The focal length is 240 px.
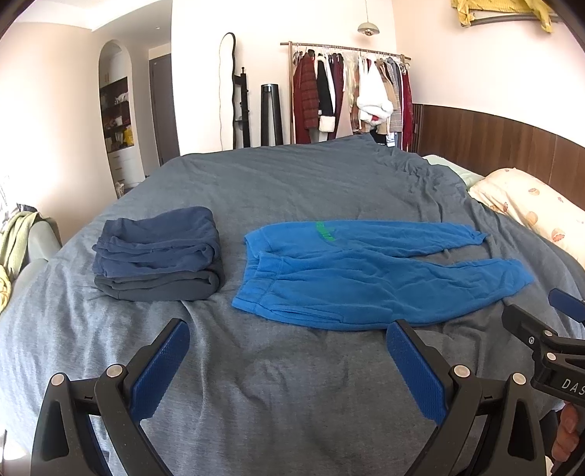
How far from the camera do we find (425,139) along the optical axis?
152.3 cm

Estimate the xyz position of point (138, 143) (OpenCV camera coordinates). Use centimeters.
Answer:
(-215.1, -136.6, 268.7)

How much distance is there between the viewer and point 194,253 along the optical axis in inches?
14.09

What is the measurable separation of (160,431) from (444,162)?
5.001ft

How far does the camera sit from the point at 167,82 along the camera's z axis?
8.796 feet

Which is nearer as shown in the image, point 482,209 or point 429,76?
point 482,209

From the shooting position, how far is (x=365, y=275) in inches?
14.93

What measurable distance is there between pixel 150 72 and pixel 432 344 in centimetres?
431.9

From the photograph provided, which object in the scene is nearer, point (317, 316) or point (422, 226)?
point (317, 316)

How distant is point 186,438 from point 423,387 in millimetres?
219

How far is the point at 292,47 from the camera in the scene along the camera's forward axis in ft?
4.72

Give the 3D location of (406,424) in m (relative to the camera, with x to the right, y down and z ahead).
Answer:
(0.119, 0.189, 0.170)

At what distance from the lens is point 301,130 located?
5.430 ft

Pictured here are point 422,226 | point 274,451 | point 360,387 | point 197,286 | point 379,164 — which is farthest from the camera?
point 379,164

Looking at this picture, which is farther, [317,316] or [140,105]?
[140,105]

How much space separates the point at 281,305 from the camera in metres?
0.33

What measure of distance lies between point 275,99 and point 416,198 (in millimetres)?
1493

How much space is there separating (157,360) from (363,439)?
214 mm

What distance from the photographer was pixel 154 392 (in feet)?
0.21

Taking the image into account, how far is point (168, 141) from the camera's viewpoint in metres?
3.14

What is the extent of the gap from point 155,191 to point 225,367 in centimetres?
90.8

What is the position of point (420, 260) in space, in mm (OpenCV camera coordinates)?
(273, 45, 457)

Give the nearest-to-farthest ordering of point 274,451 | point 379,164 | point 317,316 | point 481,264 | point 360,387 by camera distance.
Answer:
point 274,451, point 360,387, point 317,316, point 481,264, point 379,164
